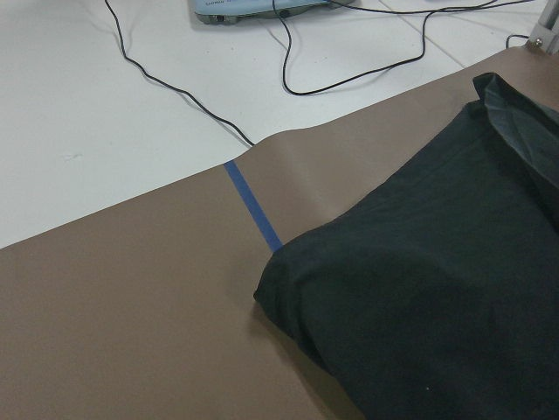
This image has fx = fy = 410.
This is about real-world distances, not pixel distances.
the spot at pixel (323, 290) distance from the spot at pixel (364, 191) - 4 in
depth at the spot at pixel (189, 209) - 14 in
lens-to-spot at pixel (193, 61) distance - 25 in
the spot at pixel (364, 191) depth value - 14 in
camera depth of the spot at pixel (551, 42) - 17 in
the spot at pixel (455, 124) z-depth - 15 in
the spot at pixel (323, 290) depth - 11 in
